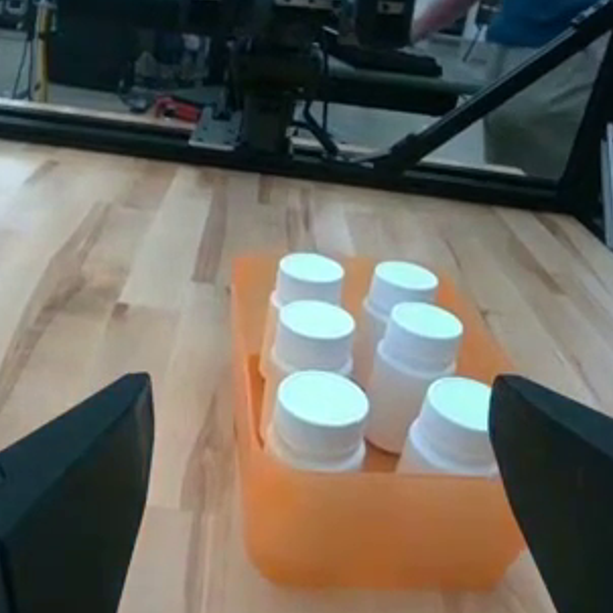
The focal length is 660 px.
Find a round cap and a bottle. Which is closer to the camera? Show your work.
Round cap: pixel (321, 413), depth ≈ 24.7 cm
Bottle: pixel (425, 329), depth ≈ 31.8 cm
Depths: 24.7 < 31.8
Closer: round cap
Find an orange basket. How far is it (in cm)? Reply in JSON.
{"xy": [374, 528], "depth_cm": 25.6}
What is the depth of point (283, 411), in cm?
24.9
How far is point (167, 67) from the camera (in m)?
3.348
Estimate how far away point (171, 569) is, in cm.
26.8
